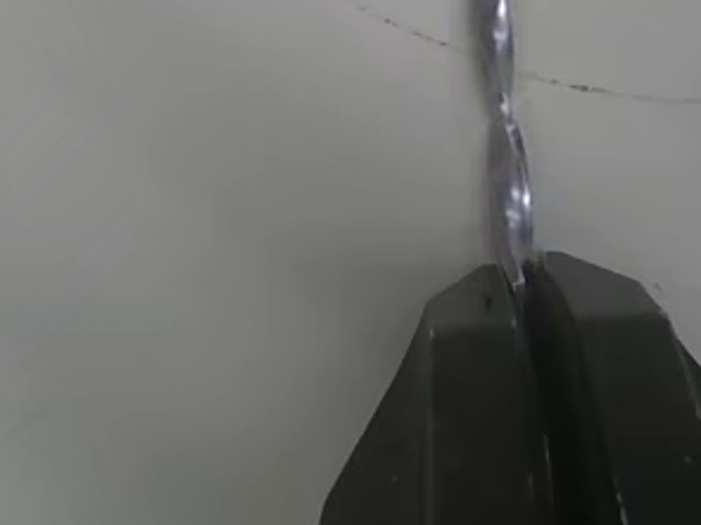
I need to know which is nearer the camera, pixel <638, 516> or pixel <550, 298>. pixel <638, 516>
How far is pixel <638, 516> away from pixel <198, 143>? about 6.8 centimeters
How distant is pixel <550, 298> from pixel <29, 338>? about 5.9 centimeters
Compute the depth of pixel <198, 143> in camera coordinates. about 11.0 centimeters
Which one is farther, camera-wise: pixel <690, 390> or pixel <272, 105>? pixel <272, 105>
